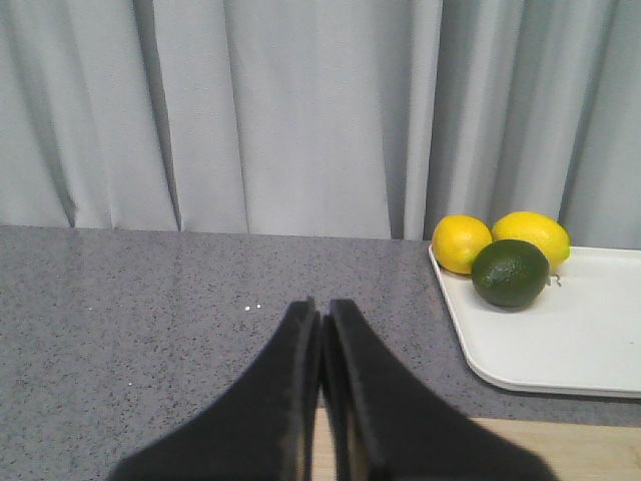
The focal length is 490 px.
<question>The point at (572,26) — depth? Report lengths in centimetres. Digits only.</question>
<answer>57.1</answer>
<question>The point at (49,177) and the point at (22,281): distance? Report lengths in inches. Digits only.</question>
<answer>6.3</answer>
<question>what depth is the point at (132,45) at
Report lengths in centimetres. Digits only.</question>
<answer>56.2</answer>
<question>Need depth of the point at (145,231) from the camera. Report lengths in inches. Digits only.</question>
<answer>25.7</answer>
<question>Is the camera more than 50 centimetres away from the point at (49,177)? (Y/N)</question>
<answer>Y.</answer>
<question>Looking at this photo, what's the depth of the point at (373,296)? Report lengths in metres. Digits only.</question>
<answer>0.518</answer>
